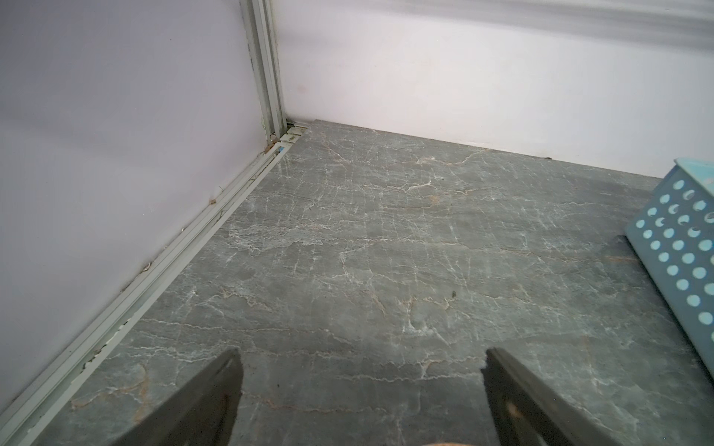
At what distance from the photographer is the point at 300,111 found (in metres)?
0.458

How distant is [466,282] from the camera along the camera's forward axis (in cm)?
23.2

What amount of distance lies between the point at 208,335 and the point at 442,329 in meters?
0.180

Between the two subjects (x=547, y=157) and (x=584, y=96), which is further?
(x=547, y=157)

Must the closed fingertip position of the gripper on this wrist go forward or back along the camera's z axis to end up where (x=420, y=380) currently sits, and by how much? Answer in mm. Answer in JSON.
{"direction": "forward", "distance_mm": 80}

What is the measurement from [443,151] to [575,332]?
0.900ft

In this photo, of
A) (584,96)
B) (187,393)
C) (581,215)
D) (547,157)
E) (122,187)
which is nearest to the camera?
(187,393)

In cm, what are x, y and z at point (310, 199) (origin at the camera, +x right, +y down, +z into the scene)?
(-5.9, -2.3, 29.9)

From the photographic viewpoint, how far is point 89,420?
151 mm

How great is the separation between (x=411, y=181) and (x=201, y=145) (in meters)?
0.278

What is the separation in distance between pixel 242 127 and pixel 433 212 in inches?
12.50

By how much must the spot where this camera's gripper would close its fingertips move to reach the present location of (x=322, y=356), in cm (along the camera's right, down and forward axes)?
(-2.7, 4.2, 8.6)

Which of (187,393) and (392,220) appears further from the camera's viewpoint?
(392,220)

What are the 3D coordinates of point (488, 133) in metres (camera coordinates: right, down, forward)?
(0.208, -0.131, 0.407)

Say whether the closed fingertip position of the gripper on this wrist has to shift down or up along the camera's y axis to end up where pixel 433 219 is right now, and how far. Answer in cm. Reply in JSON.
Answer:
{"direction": "up", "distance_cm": 5.2}

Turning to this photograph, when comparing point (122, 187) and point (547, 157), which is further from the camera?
point (547, 157)

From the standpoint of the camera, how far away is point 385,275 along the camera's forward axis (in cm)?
23.2

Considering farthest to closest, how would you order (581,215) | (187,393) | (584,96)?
(584,96) > (581,215) > (187,393)

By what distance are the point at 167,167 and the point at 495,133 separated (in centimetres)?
45.8

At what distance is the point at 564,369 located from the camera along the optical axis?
18.4 cm

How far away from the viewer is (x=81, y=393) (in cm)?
16.0

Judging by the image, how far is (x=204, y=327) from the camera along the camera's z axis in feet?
0.628

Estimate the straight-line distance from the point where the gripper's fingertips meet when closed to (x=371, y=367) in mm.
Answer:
97

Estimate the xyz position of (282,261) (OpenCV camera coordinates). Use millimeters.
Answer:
(-73, 37, 237)

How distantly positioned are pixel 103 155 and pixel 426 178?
0.341 meters

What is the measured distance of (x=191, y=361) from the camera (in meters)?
0.175

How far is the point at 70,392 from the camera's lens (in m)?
0.160
